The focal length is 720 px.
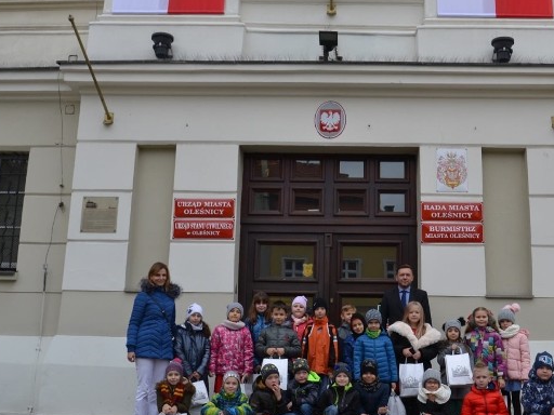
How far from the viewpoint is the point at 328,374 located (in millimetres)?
7706

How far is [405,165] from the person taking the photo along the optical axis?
9.69 metres

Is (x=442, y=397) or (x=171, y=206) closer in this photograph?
(x=442, y=397)

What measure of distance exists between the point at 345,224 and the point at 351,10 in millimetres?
3036

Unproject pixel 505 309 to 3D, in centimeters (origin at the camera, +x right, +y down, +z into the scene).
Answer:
(249, 111, 771)

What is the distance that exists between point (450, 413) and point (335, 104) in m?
4.26

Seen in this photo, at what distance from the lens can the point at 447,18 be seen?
9682 millimetres

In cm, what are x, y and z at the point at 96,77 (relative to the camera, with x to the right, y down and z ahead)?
(-237, -172, 965)

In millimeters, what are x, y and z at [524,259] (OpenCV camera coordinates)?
(3159, 672, 9026)

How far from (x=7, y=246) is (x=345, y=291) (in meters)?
4.68

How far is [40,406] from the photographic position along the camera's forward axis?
898 centimetres

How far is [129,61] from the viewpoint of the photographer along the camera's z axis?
9.58m

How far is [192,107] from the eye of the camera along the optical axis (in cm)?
966

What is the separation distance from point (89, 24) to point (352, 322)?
5695mm

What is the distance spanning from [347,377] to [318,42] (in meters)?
4.73

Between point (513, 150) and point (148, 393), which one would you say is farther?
point (513, 150)

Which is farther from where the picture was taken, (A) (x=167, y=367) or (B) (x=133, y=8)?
(B) (x=133, y=8)

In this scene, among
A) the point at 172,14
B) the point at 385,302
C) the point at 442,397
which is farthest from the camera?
the point at 172,14

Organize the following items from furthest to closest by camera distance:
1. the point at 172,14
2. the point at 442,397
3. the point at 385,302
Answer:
the point at 172,14, the point at 385,302, the point at 442,397

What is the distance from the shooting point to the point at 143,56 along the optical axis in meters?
9.84

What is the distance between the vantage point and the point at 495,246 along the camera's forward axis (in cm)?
909

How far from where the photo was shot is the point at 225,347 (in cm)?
773

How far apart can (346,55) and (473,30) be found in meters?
1.74
